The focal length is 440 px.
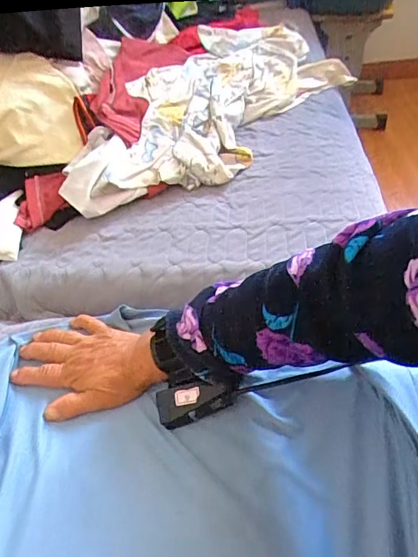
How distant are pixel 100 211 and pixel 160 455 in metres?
0.371

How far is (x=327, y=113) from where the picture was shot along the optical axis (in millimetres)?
834

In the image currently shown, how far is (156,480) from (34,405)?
0.158 metres

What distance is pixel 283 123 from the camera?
0.810 meters

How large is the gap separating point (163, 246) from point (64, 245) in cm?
13.8

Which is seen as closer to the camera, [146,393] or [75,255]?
[146,393]

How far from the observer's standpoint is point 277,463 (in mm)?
391

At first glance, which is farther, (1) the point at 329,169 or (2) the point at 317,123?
(2) the point at 317,123

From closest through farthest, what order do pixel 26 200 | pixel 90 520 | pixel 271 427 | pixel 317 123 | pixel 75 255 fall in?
pixel 90 520 → pixel 271 427 → pixel 75 255 → pixel 26 200 → pixel 317 123

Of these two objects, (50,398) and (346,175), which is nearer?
(50,398)

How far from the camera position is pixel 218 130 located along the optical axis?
755 mm

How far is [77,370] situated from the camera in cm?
45.3

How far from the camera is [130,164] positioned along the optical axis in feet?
2.207

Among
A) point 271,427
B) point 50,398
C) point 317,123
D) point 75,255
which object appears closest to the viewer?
point 271,427

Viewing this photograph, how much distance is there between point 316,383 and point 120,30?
80.5 cm

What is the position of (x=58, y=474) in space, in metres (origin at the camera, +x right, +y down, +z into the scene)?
(-0.131, 0.171, 0.386)

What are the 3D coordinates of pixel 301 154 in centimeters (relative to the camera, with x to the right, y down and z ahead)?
(15.1, -20.3, 72.3)

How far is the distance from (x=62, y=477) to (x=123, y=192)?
39.4cm

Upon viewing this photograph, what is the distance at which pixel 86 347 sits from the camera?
47.5 cm

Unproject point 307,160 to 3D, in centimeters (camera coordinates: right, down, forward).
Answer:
(15.9, -19.0, 71.3)

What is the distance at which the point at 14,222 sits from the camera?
24.78 inches

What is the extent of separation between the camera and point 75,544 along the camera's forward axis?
1.095 feet

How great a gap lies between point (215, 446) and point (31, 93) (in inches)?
22.95
